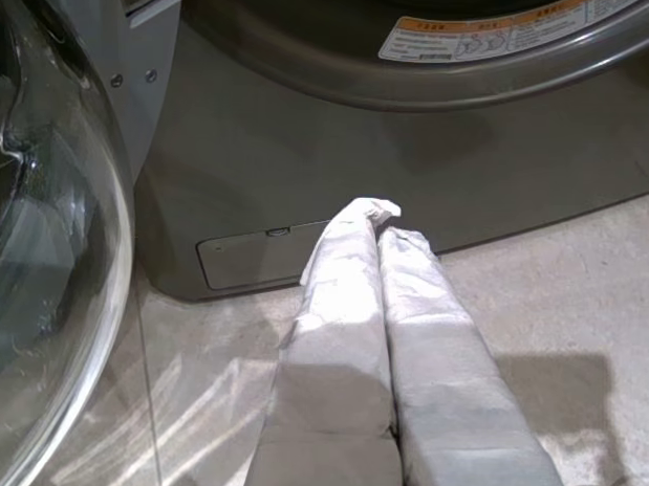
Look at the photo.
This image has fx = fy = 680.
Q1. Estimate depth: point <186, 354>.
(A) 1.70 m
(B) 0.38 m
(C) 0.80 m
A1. (C)

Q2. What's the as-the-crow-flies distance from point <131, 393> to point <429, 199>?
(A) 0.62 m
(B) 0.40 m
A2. (B)

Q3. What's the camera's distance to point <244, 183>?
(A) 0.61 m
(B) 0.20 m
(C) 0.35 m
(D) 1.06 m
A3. (A)

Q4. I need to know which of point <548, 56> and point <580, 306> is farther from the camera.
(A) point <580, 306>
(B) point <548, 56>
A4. (A)

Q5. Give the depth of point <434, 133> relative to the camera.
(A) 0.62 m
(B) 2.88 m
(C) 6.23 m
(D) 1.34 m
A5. (A)

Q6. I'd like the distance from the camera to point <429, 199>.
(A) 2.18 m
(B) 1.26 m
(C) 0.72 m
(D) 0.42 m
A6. (C)

